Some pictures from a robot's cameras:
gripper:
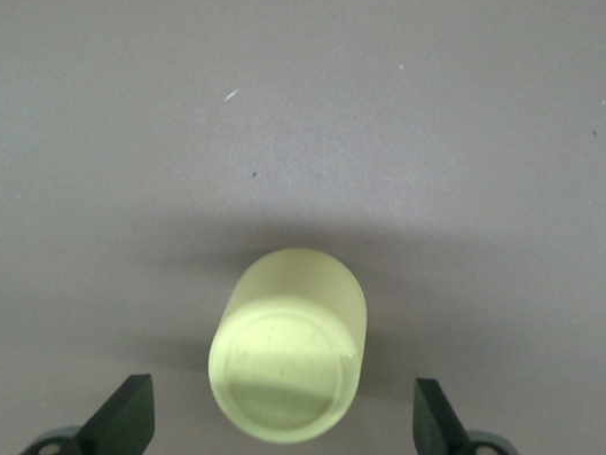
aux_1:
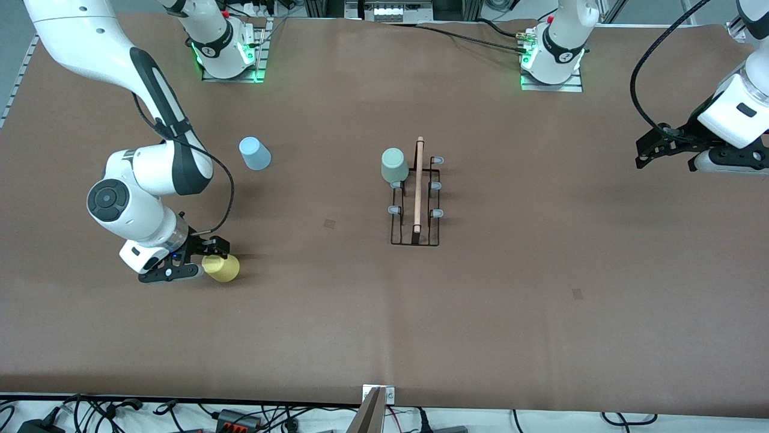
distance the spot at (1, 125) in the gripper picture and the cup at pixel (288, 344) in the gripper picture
205 mm
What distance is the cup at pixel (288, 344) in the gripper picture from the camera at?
160 mm
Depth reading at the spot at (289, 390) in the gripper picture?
162 mm
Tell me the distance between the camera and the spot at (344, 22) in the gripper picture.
232 mm
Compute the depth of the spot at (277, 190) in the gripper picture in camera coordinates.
239 mm
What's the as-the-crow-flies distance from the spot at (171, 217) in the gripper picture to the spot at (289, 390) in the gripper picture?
124 mm
